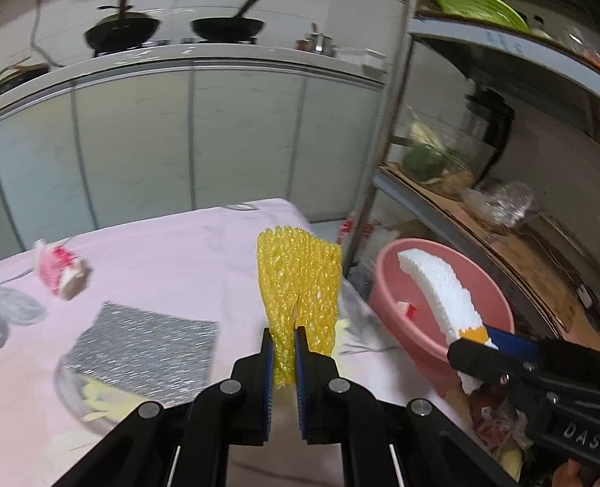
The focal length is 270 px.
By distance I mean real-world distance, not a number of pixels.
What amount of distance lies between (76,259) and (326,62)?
982 mm

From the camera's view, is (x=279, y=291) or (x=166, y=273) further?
(x=166, y=273)

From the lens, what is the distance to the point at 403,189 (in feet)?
1.766

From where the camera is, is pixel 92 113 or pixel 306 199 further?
pixel 306 199

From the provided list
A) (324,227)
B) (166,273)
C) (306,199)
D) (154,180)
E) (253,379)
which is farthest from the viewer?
(324,227)

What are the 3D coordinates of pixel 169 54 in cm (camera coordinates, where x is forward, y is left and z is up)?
(58.6, 38.3, 59.6)

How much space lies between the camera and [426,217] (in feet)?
1.638

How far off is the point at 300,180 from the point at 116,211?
0.753 metres

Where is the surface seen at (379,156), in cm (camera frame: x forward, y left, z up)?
(59.1, -19.0, 20.9)

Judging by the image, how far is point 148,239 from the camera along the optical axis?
29.6cm

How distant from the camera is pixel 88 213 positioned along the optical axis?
29.11 inches

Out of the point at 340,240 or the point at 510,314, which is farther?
the point at 340,240

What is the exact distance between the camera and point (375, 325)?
9.61 inches

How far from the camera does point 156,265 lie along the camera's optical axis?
0.886ft

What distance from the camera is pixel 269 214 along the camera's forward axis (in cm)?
37.0

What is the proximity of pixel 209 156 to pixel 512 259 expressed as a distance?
3.029 feet

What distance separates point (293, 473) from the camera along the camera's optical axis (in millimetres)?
131

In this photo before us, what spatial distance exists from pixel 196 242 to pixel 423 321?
16.18 inches

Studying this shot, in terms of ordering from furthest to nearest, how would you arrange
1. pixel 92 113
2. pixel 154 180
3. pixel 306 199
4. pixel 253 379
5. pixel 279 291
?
pixel 306 199 > pixel 154 180 > pixel 92 113 > pixel 279 291 > pixel 253 379

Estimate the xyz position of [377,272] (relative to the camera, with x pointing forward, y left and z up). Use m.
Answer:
(0.308, -0.093, -0.034)

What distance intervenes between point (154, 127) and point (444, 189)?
2.779 ft

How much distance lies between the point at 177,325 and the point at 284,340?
153mm

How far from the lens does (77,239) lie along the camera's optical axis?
264 mm
